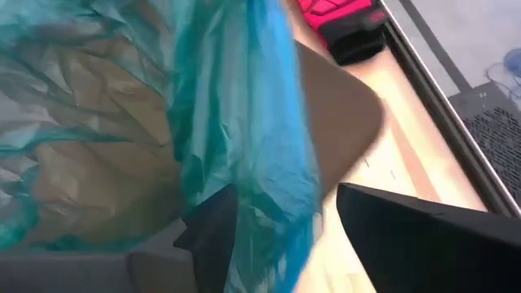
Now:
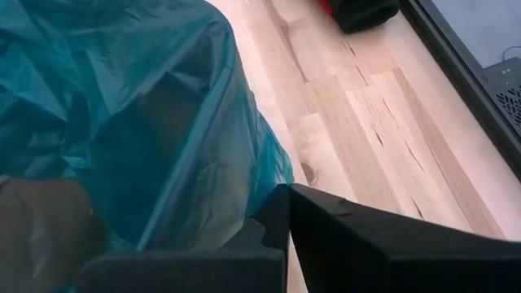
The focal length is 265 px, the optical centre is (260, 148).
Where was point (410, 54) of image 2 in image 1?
[394, 86]
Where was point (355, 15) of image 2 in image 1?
[348, 51]
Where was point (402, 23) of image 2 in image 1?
[389, 58]
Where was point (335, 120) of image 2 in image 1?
hidden
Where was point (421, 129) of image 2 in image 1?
[401, 154]
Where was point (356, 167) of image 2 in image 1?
hidden
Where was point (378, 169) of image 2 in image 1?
hidden
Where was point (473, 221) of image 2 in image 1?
hidden
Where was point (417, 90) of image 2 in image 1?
[399, 119]
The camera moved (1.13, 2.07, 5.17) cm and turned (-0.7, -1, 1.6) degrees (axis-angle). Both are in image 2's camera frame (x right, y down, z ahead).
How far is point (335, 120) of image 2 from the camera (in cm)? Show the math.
Same point in image 1: hidden, so can't triangulate
Estimated depth: about 32.4 cm
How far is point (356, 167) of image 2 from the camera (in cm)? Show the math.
Same point in image 1: hidden, so can't triangulate
Estimated depth: about 30.2 cm
